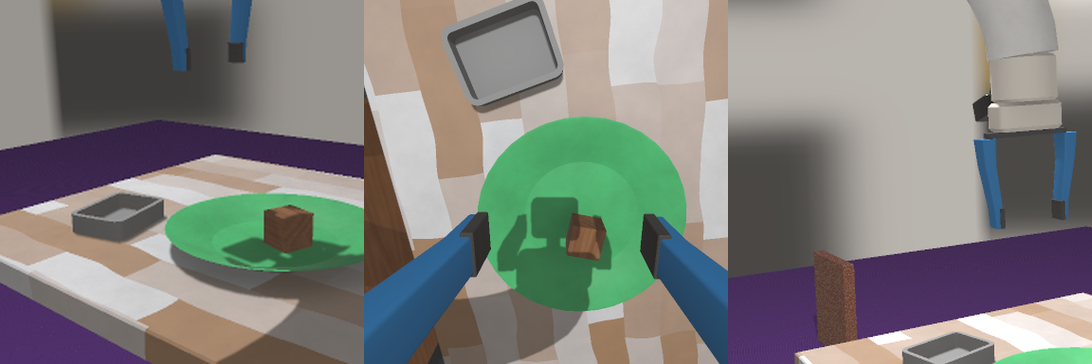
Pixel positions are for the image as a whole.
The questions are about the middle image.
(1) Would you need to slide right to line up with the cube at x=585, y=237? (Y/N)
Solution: Y.
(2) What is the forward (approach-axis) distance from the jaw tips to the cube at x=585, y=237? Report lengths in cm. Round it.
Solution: About 15cm.
